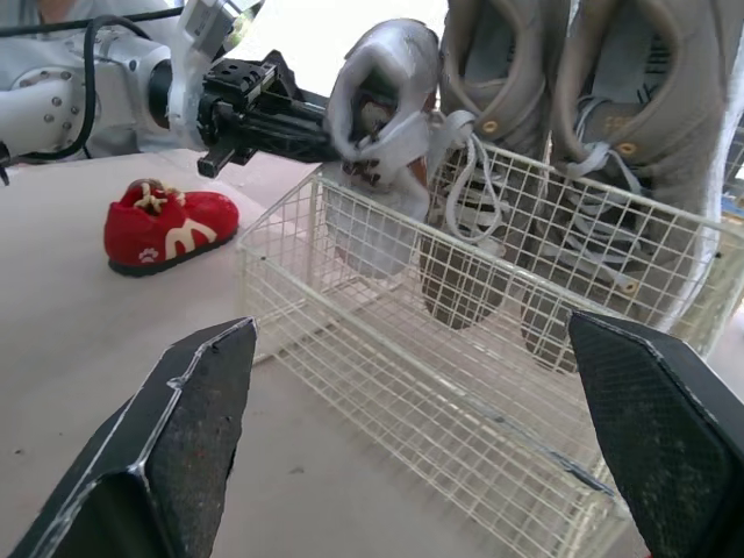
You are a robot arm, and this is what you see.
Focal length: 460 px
The red shoe at <158, 227> has a width of 8 centimeters.
Between the large shoe at <500, 43> and the red shoe at <158, 227>, the one closer to the camera is the large shoe.
The physical length of the red shoe at <158, 227> comes to roughly 12 centimeters.
The estimated distance from the red shoe at <158, 227> to the large shoe at <500, 43> is 33 centimeters.
